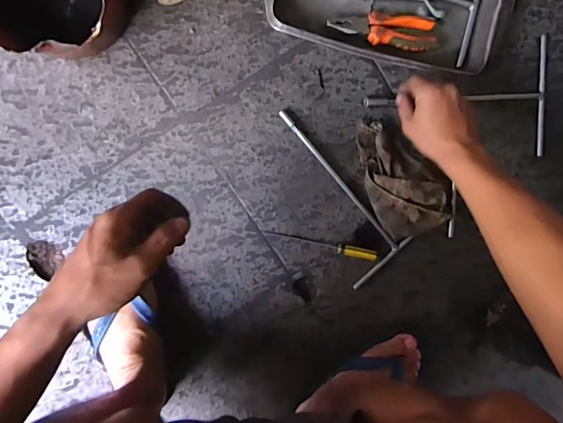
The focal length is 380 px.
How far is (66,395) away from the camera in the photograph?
2.057 ft

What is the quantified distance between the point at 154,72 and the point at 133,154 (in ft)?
0.414

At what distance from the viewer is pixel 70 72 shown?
0.542 meters

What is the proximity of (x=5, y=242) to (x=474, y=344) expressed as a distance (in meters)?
0.764

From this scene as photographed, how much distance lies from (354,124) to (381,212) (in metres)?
0.146

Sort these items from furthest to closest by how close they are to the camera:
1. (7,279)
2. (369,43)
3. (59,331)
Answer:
(7,279) → (369,43) → (59,331)

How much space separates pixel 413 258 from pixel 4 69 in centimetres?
67.7

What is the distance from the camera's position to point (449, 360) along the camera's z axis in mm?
661

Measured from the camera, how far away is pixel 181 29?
539 millimetres

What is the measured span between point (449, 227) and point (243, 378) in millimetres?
419

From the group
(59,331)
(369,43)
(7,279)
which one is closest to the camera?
(59,331)

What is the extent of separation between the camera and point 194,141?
57.3 cm

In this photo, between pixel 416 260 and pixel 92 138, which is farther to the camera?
pixel 416 260

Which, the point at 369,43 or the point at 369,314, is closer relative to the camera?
the point at 369,43

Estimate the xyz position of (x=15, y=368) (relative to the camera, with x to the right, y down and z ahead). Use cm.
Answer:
(-19.7, 11.5, 30.7)

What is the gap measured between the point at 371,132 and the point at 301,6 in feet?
0.705

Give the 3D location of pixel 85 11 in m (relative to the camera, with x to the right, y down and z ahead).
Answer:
(-0.264, -0.272, 0.503)

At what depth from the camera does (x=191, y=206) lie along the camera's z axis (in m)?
0.590

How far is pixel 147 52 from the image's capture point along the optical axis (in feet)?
1.783

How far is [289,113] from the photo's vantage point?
572mm

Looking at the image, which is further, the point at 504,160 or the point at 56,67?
the point at 504,160

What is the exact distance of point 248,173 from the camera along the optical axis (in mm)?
588

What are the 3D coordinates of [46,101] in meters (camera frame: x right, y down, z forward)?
(-0.335, -0.160, 0.547)
